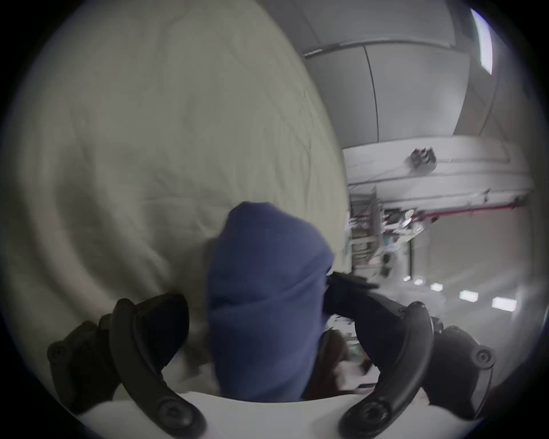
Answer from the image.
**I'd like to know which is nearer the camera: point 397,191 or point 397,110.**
Point 397,110.

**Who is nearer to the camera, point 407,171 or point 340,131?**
Point 340,131.

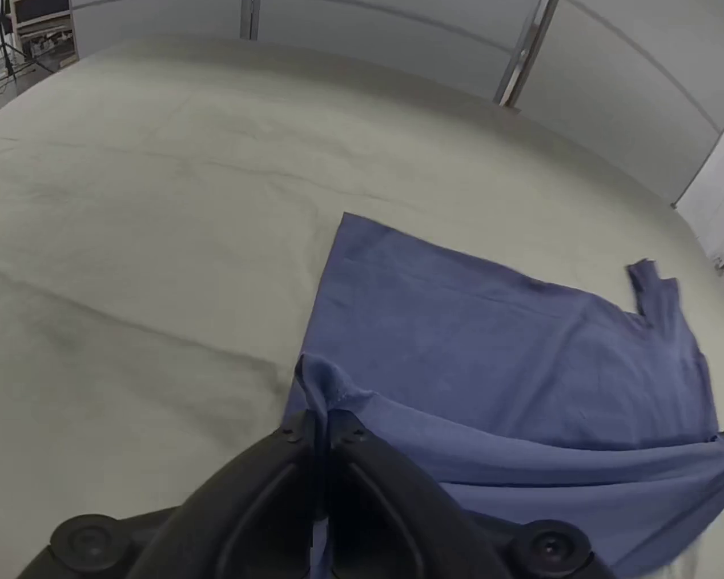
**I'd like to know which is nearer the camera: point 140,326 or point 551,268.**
Point 140,326.

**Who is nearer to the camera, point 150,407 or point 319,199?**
Point 150,407.

